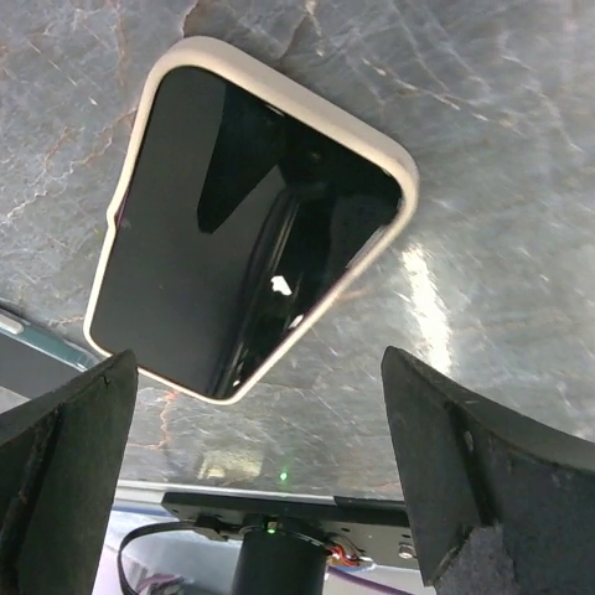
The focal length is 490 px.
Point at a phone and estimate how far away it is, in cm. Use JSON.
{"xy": [259, 197], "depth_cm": 14.0}
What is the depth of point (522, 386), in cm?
18.7
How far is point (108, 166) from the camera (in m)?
0.154
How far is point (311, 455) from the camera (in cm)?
27.5
